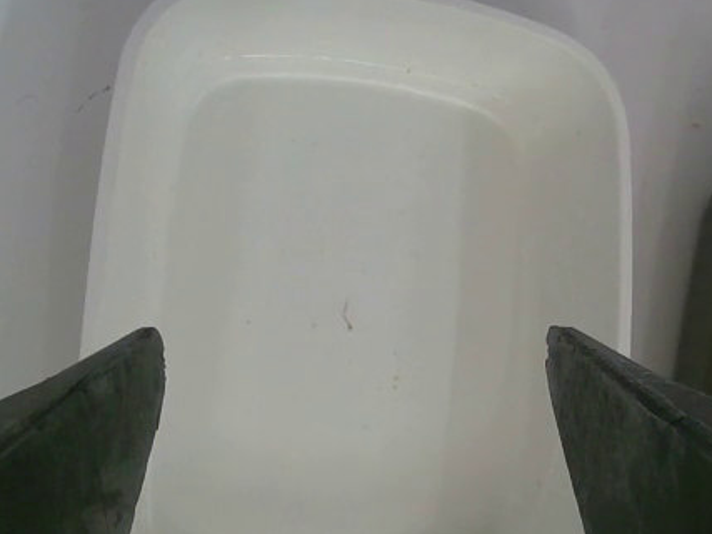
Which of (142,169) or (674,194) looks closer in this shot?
(142,169)

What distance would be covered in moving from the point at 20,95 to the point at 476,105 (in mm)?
273

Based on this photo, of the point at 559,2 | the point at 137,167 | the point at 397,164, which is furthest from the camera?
the point at 559,2

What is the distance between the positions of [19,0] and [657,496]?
40.7cm

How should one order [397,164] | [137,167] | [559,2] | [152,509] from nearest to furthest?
[137,167] < [152,509] < [397,164] < [559,2]

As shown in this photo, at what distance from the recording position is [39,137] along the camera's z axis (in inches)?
14.40

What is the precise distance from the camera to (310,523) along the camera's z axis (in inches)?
15.18

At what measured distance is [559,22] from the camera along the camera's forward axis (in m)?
0.44

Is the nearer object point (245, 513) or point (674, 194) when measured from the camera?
point (245, 513)

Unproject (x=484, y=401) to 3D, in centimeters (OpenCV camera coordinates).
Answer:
(8.2, 8.6, 41.4)

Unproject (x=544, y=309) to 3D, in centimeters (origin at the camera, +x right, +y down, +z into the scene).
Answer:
(12.0, 2.7, 41.3)

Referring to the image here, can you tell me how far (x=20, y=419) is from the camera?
0.09 meters

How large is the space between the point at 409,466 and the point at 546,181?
200 mm

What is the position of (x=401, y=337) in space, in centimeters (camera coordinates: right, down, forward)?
(2.8, 4.4, 40.4)

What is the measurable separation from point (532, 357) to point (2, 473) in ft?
1.21

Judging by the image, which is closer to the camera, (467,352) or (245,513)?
(245,513)

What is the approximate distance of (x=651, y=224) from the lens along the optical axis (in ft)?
1.48

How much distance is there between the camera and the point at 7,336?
1.169 feet

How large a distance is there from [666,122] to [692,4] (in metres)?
0.09

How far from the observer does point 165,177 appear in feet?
1.24

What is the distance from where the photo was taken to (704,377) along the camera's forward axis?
0.40m

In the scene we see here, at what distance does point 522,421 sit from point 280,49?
27.3 centimetres

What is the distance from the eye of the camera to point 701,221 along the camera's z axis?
0.46 m
